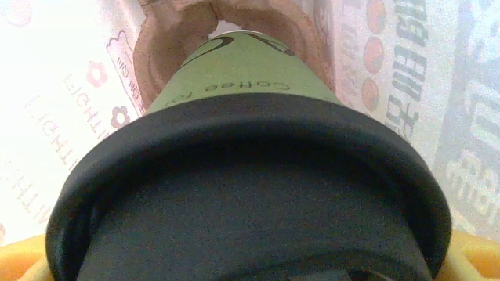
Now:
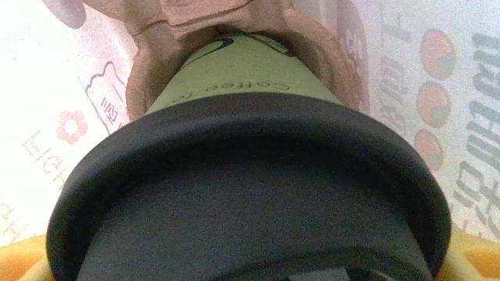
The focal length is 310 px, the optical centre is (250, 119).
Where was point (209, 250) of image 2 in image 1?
on the gripper
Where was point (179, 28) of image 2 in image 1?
[180, 1]
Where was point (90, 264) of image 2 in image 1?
on the gripper
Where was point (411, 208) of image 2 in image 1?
on the gripper
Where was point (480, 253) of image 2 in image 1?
on the gripper
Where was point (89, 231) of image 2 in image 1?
on the gripper
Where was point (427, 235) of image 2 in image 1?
on the gripper
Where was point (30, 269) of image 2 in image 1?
on the gripper
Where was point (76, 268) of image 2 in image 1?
on the gripper
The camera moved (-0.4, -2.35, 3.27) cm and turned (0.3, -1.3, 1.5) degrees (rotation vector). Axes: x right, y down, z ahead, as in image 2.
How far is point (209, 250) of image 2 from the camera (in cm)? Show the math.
In image 1: it moves with the camera, so can't triangulate
Depth by eye ≈ 4.7 cm
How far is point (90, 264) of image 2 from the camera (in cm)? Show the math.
In image 1: it moves with the camera, so can't triangulate
Depth by eye ≈ 5.7 cm
